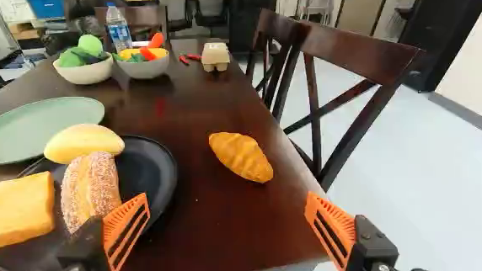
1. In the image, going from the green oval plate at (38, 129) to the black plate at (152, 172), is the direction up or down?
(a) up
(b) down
b
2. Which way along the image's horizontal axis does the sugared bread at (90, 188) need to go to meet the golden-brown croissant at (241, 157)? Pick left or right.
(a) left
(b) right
b
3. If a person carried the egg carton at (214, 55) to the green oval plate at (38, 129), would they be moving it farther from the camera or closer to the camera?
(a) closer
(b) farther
a
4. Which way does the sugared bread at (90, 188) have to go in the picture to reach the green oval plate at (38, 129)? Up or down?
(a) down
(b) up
b
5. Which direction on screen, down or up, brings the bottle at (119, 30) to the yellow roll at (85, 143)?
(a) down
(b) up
a
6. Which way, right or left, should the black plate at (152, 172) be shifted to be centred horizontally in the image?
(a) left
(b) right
b
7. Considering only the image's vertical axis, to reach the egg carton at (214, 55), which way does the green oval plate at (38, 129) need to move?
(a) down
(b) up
b
